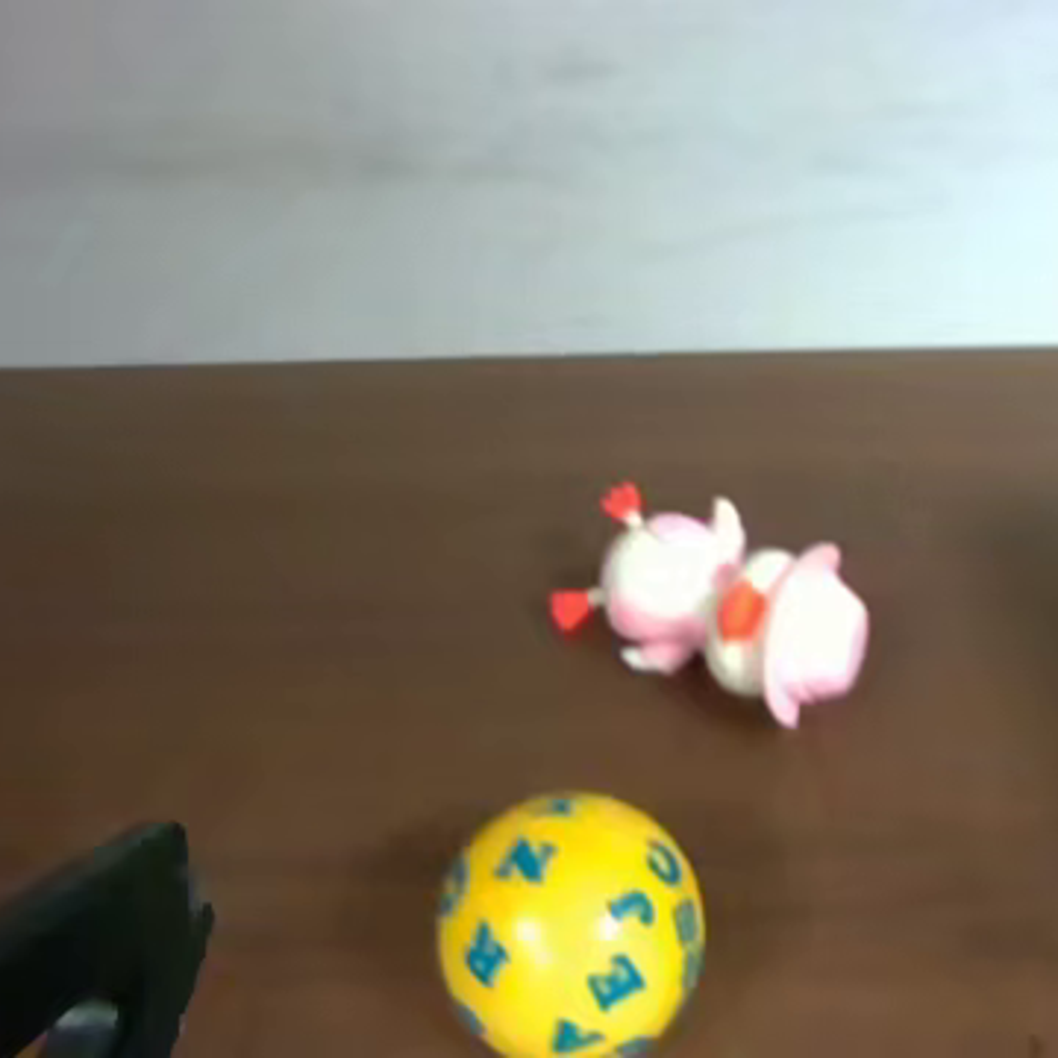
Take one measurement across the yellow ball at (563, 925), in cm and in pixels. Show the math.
True size ≈ 6.5 cm
Edges: (439, 925), (703, 925)
Apparent size = 703 - 439 = 264 px
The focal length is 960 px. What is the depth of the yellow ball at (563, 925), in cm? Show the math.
Distance from the camera = focal length × true size / apparent size = 960 × 6.5 / 264 = 23.6 cm
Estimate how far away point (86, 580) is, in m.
0.430
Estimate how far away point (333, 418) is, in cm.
55.7
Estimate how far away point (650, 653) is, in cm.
35.8
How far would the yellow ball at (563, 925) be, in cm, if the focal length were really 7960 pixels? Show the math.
Distance from the camera = focal length × true size / apparent size = 7960 × 6.5 / 264 = 196.0 cm
